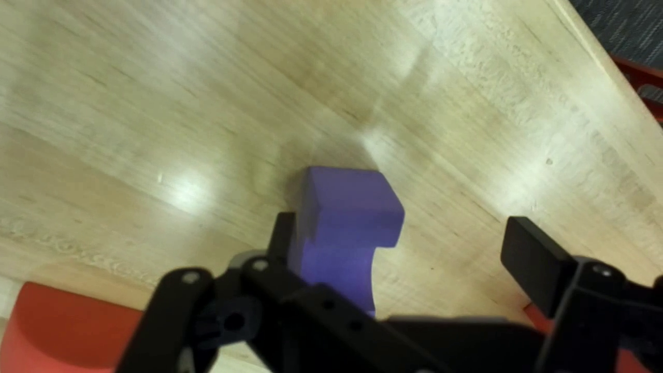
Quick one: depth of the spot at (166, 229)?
187 mm
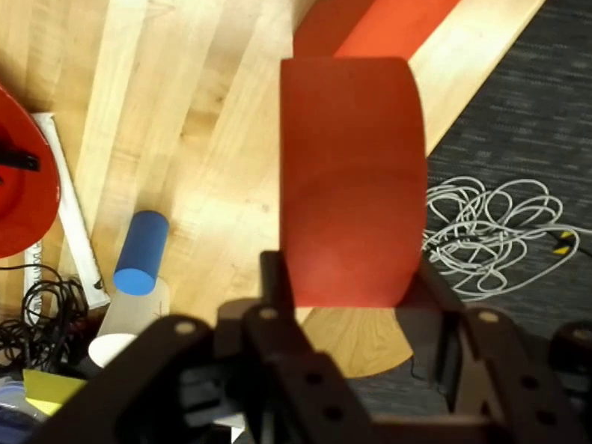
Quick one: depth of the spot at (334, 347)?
1256 mm
